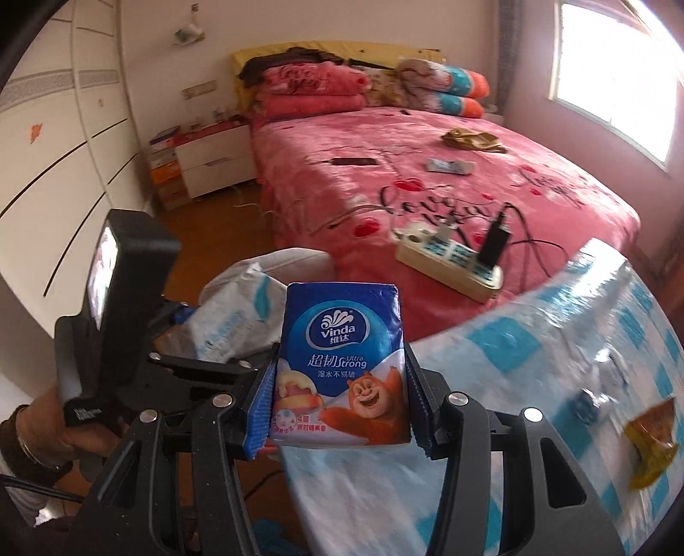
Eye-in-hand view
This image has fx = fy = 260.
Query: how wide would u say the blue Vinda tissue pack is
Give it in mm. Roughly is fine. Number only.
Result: 49
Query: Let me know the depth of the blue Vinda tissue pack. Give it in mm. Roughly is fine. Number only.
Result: 96
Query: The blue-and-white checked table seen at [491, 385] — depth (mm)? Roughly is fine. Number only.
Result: 165
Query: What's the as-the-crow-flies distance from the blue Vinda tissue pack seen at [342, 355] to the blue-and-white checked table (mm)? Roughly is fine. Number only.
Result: 140
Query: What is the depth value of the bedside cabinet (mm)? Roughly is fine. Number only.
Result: 1390
